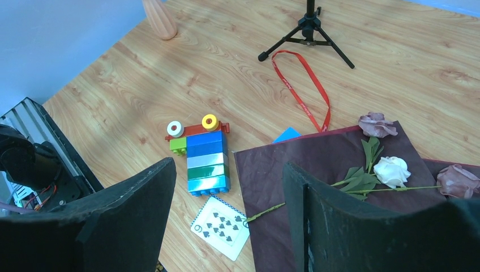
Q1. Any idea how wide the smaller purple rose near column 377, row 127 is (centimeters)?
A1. about 5 centimeters

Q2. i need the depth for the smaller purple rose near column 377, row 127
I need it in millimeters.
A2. about 366 millimeters

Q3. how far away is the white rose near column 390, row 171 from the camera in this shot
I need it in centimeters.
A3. about 33 centimeters

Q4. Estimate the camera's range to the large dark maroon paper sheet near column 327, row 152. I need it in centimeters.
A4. about 38 centimeters

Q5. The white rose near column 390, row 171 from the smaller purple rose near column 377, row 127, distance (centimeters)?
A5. about 7 centimeters

